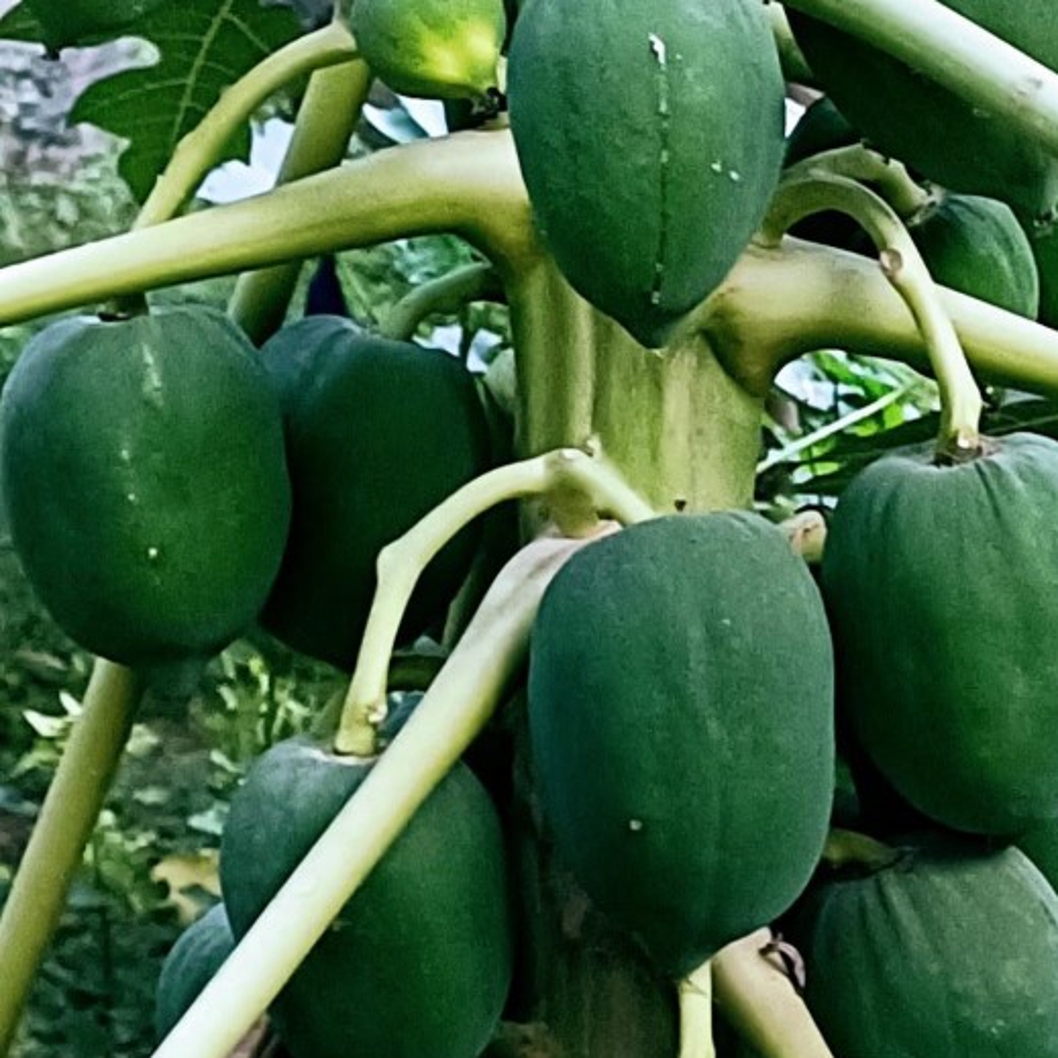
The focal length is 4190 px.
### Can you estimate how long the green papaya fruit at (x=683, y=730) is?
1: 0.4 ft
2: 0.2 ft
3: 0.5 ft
3: 0.5 ft

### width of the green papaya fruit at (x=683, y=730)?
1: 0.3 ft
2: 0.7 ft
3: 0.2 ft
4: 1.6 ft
1: 0.3 ft

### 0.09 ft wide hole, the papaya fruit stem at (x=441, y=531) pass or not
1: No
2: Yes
2: Yes

